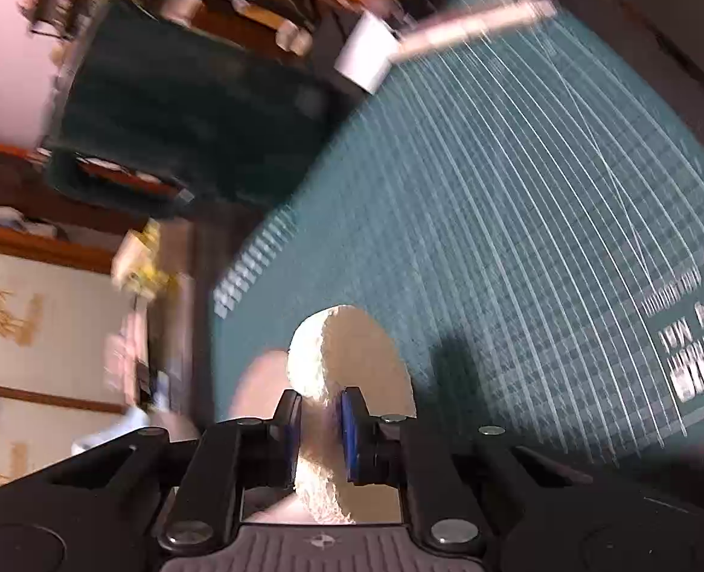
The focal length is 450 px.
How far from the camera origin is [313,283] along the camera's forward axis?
0.329m

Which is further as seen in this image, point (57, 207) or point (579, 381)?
point (57, 207)

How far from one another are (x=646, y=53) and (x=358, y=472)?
20.0cm

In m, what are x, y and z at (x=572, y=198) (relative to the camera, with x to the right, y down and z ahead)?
(0.094, -0.037, 0.174)

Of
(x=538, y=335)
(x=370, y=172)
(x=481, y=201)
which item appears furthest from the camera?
(x=370, y=172)

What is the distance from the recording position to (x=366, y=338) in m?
0.155

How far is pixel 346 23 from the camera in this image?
1.254 ft

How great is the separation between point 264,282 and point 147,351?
21.8 centimetres

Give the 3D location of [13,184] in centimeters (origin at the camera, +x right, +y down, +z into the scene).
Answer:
(-194.3, -60.4, 201.2)

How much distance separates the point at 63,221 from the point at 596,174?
3000 millimetres

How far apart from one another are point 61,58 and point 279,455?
227.3 cm

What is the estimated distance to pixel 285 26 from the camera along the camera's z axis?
1.597 metres

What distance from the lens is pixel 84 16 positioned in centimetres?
154.4

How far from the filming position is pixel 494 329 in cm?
19.6

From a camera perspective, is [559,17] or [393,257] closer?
[559,17]

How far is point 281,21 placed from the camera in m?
1.578

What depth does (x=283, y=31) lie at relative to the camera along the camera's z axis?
1614mm

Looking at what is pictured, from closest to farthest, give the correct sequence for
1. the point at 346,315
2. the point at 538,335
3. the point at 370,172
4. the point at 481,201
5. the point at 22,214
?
the point at 346,315
the point at 538,335
the point at 481,201
the point at 370,172
the point at 22,214

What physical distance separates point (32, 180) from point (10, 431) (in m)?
1.529

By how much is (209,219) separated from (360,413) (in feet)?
1.696

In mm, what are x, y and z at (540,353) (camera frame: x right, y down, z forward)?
(78, 28, 174)

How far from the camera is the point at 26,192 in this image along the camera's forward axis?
2109 mm
